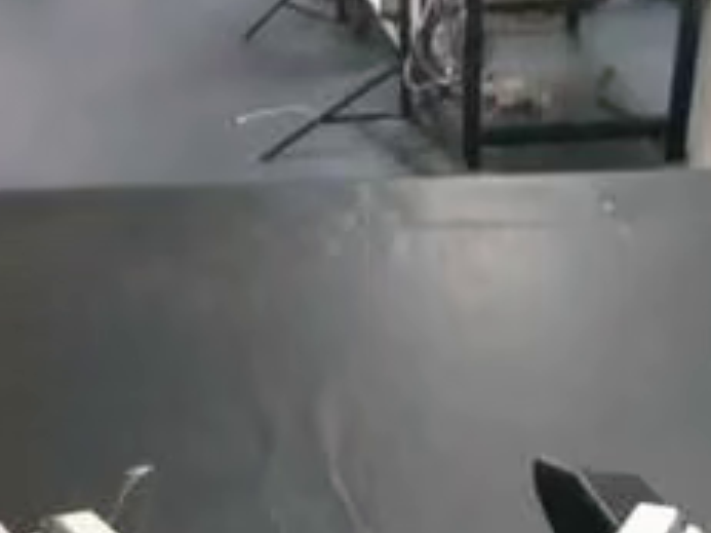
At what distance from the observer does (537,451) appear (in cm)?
41.8

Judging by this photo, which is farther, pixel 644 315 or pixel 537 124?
pixel 537 124

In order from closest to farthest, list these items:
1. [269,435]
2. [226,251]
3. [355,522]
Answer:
1. [355,522]
2. [269,435]
3. [226,251]

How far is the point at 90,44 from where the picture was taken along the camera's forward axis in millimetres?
3465

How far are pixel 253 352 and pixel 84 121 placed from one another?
8.349 feet

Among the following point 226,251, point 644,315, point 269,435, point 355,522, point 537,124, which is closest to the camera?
point 355,522

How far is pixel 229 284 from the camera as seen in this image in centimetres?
53.4

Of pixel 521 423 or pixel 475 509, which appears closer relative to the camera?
pixel 475 509

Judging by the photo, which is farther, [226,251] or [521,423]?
[226,251]

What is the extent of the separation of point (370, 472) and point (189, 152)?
2.308 meters

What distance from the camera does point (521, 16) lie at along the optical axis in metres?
3.476

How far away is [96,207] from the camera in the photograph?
61.3 centimetres

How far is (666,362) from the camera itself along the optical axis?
0.466 meters

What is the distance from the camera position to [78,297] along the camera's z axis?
1.732ft

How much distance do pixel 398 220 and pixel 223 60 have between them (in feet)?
9.150

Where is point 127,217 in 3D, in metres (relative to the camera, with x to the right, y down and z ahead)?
(-0.138, -0.030, 0.604)

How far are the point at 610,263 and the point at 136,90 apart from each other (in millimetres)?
2689

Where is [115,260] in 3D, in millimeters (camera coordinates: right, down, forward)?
(-135, -4, 561)

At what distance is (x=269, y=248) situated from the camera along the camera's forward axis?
0.565 metres

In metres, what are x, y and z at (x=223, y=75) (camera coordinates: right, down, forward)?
(-0.415, -0.593, 3.119)

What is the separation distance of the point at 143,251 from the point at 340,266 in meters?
0.114

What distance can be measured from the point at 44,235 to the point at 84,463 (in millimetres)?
209

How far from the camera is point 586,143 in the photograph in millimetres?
2542
